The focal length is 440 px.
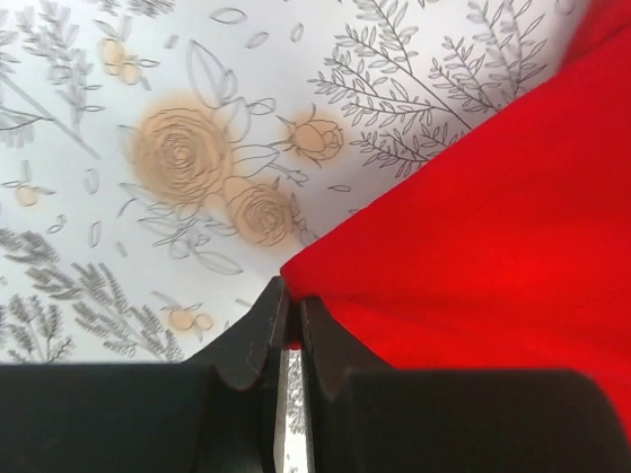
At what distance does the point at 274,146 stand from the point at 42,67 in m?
0.100

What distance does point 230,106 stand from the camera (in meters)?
0.173

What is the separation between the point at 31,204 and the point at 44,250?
0.072 ft

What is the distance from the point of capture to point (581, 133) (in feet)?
0.526

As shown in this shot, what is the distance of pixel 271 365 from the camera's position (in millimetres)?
80

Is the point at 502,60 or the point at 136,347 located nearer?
the point at 502,60

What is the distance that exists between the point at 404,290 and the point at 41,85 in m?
0.170

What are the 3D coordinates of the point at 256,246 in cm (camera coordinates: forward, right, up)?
(19.2, -2.6, -0.4)

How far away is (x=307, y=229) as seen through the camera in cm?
18.8

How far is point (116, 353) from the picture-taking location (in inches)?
8.57

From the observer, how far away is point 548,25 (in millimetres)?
156

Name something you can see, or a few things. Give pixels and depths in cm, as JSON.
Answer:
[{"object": "red t-shirt", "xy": [509, 233], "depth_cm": 17.4}]

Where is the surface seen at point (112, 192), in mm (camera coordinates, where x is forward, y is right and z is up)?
(188, -89, 19)

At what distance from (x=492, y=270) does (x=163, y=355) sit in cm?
15.7

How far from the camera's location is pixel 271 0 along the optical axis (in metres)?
0.159

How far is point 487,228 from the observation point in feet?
0.568

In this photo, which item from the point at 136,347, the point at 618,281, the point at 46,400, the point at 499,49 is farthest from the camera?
the point at 136,347

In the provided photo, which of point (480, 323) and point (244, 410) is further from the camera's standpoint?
point (480, 323)
